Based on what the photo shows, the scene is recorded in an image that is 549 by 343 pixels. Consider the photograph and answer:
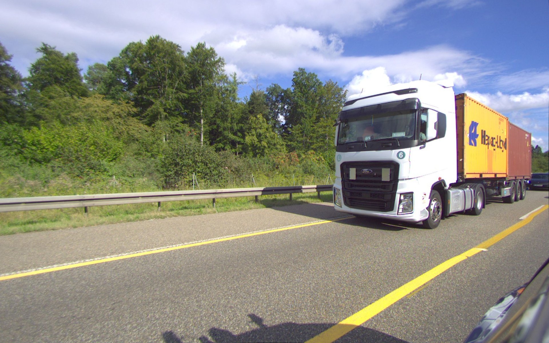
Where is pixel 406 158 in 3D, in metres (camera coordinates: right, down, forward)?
(3.24, -0.23, 6.78)

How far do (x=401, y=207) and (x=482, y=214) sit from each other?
198 inches

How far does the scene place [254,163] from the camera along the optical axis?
2758cm

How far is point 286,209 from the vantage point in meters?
10.3

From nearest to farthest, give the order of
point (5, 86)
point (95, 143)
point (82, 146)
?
point (82, 146) < point (95, 143) < point (5, 86)

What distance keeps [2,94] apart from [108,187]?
53264 mm

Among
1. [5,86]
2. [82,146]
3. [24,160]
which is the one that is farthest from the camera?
[5,86]

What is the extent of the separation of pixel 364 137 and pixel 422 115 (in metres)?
2.31

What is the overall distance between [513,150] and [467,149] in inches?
263

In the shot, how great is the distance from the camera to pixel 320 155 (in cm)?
2984

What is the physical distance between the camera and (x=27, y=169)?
490 inches

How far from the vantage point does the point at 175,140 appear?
22.3 meters

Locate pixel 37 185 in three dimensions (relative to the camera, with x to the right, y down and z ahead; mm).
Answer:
(-8854, 646, 10787)

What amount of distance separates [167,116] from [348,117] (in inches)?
2283

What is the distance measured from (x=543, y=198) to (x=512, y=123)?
217 inches

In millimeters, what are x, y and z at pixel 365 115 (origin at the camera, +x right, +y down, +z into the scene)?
(2732, -1456, 8162)

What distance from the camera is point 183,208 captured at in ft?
32.7

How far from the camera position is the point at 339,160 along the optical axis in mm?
8225

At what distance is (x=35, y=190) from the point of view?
10.7 metres

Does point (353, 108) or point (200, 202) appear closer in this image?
point (353, 108)

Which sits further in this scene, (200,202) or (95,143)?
(95,143)

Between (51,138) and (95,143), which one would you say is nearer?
(51,138)

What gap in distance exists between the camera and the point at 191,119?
211 feet
